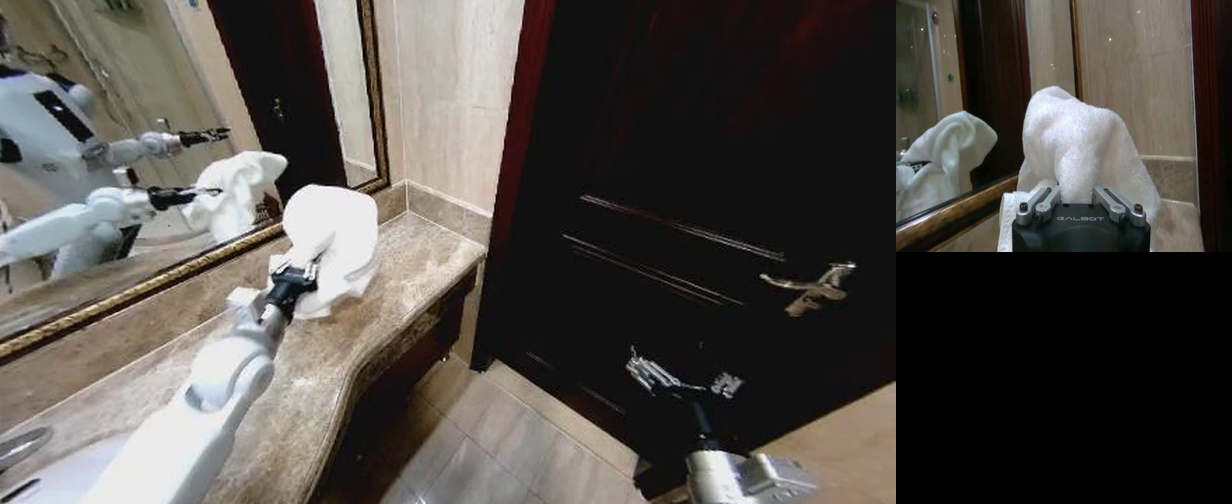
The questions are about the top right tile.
Query: The point at (x=1162, y=106) and the point at (x=972, y=69): which is further from the camera?
Result: The point at (x=972, y=69), by depth.
Query: Compared to the point at (x=1184, y=37), how much farther from the lens is the point at (x=1080, y=34)?
Result: The point at (x=1080, y=34) is 20.3 cm farther back.
Query: Please tell me whether the point at (x=1177, y=127) or the point at (x=921, y=19) is farther from the camera.
Result: The point at (x=921, y=19) is farther.
Query: Tell me the distance from the viewpoint to the point at (x=1177, y=18).
Result: The depth is 60.4 cm.
